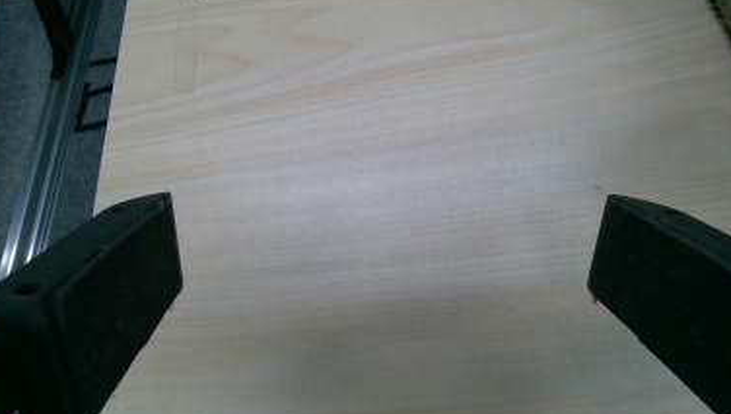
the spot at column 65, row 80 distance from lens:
1041 mm
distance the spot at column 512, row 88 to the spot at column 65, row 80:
1235 mm
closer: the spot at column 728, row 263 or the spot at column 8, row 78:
The spot at column 728, row 263
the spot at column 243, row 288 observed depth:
136 mm
